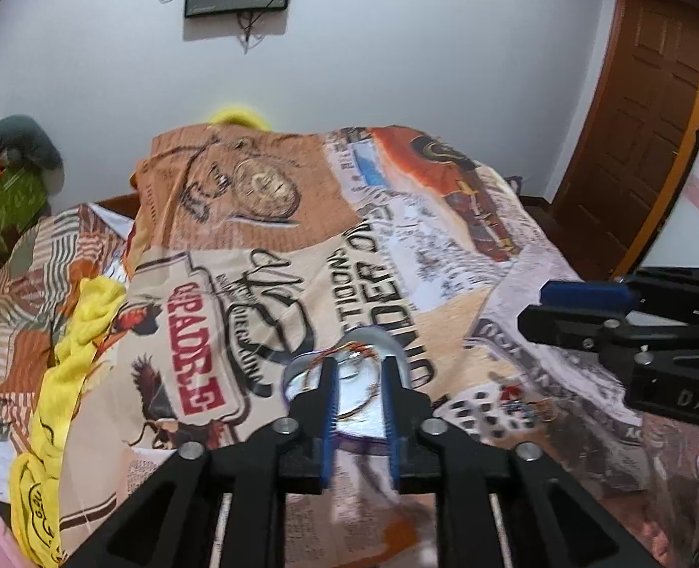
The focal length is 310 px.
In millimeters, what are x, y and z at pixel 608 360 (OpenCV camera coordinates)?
(94, 28, 81)

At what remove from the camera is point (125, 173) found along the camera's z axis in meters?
1.089

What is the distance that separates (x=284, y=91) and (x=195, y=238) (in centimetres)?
101.4

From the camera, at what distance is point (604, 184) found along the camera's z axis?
1.388 m

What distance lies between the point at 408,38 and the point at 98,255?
1423mm

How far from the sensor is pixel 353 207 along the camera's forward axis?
0.548 metres

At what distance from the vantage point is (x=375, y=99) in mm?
1236

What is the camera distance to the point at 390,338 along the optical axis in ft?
0.820

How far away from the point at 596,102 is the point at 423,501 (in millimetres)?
2312

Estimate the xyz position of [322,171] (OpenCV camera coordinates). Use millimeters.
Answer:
(-58, -241, 631)

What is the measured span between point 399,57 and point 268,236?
1.185 m

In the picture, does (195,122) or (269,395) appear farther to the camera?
(195,122)

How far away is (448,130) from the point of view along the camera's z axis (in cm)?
143.4

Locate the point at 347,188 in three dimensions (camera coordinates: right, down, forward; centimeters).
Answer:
(-0.4, -19.3, 60.8)

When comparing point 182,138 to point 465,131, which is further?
point 465,131

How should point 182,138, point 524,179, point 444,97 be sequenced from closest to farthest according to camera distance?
point 182,138
point 444,97
point 524,179

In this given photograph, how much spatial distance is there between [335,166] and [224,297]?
1.514ft

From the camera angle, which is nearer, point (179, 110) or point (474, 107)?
point (179, 110)

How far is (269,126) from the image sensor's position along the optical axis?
1200 millimetres

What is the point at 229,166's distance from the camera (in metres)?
0.475

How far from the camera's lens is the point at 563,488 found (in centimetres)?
4.6

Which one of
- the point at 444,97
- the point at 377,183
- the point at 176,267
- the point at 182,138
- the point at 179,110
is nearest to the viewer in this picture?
the point at 176,267

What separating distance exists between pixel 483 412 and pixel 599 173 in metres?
2.084
